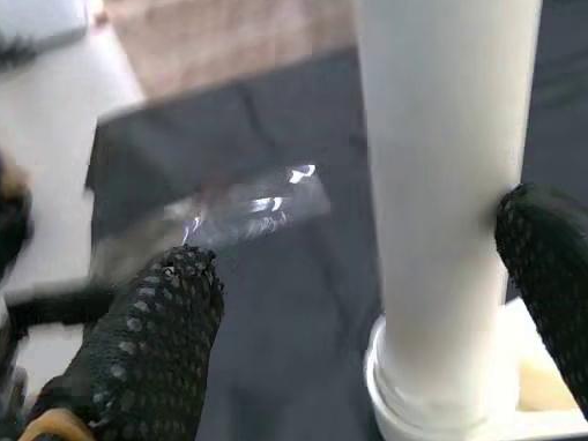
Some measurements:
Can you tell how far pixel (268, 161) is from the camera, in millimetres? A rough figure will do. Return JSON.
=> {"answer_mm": 404}
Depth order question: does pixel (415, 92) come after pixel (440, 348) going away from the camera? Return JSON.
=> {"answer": false}
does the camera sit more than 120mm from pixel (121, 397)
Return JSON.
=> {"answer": false}
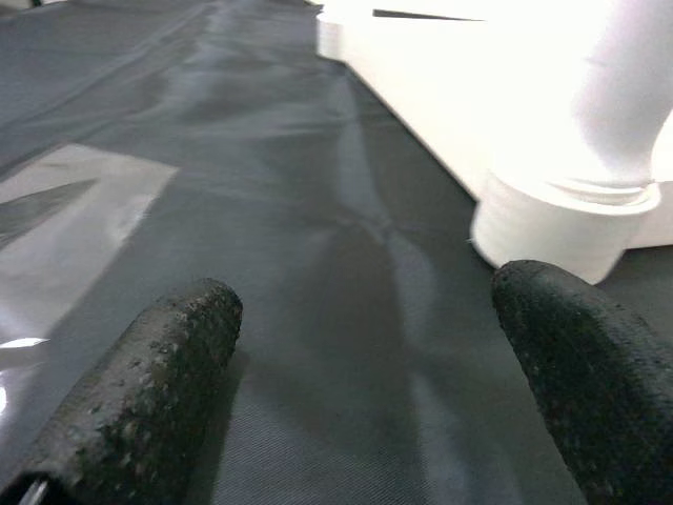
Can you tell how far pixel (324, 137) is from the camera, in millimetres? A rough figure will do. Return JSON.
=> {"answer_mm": 270}
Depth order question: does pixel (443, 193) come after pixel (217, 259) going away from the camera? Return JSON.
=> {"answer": true}
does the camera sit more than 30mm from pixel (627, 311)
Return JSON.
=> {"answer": true}
